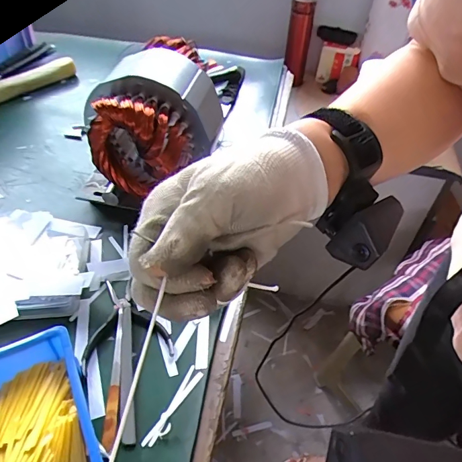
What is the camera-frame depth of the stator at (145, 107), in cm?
47.7
